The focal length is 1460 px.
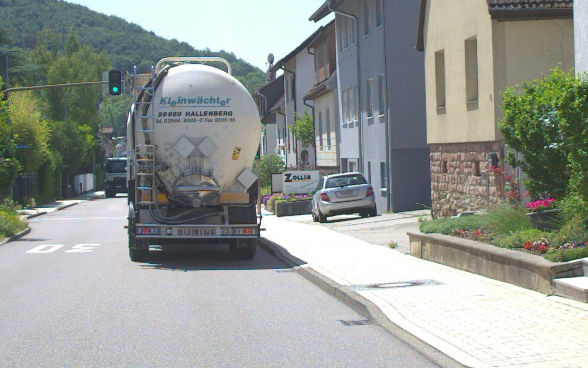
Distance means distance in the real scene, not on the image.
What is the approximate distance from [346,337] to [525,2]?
53.2 ft

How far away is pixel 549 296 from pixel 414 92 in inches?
1126

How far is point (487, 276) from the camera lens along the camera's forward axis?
63.3 ft

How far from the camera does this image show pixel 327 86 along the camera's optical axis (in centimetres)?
6662

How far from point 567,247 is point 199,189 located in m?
9.69

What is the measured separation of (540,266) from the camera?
55.2ft

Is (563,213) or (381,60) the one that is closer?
(563,213)

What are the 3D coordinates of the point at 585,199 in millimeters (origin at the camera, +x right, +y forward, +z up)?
(3820, 19166, -198)

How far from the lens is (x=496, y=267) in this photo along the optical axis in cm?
1919

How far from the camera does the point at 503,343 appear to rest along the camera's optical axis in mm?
12505

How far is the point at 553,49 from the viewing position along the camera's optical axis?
2945cm

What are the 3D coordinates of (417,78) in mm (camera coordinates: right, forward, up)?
(3739, 44323, 3181)

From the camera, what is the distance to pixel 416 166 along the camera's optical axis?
44414mm

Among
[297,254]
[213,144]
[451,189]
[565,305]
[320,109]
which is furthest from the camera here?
[320,109]

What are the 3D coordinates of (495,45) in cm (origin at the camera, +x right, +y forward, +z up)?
(418, 3031, 284)

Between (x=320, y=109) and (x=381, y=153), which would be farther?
(x=320, y=109)

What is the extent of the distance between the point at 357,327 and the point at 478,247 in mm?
5636

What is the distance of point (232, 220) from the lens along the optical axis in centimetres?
2709

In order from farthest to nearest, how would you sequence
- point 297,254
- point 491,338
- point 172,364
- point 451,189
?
point 451,189
point 297,254
point 491,338
point 172,364

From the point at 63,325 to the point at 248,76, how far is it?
1226 cm

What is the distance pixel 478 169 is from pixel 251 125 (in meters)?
7.89

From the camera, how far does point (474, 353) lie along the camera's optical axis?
12.2 metres

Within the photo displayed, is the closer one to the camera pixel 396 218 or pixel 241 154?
pixel 241 154
